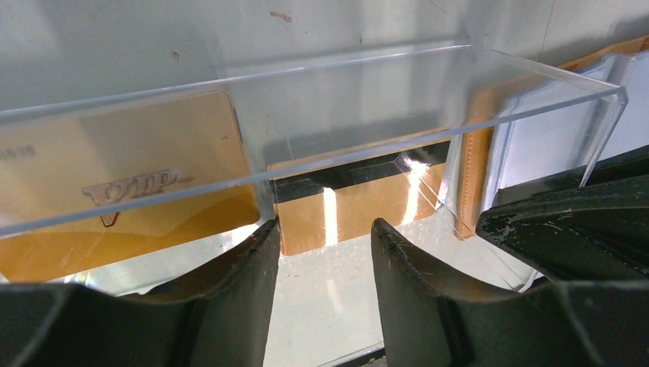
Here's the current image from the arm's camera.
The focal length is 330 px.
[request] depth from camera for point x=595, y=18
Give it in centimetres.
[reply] ~15 centimeters.
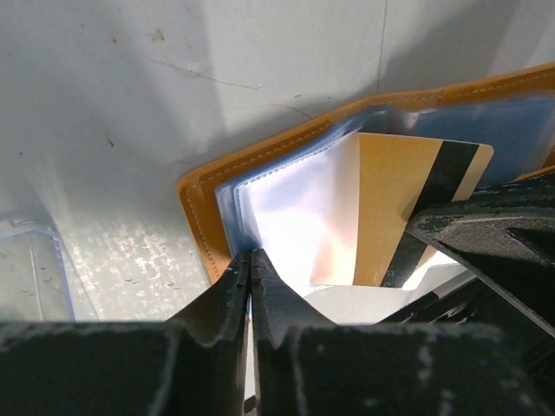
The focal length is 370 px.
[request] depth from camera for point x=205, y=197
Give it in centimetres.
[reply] ~12 centimeters.
